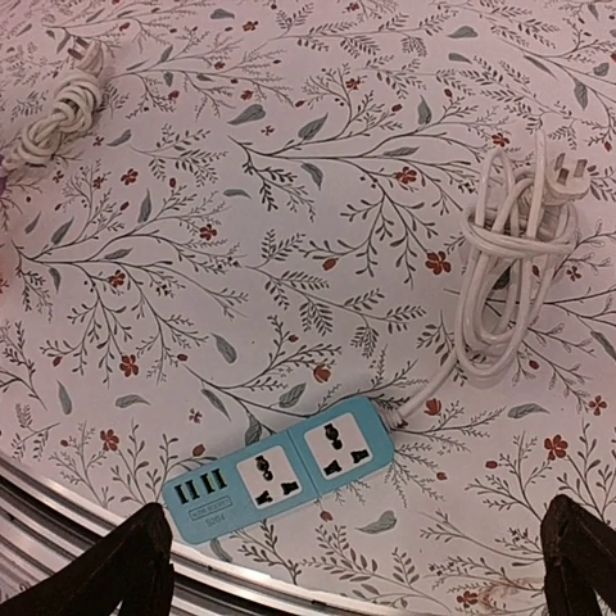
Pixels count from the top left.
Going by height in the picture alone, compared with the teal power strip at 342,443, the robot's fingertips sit lower.
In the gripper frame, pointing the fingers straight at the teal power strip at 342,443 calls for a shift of 0.6 cm left and 10.2 cm down.
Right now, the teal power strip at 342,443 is 17.5 cm from the gripper tips.
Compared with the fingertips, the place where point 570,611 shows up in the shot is lower.
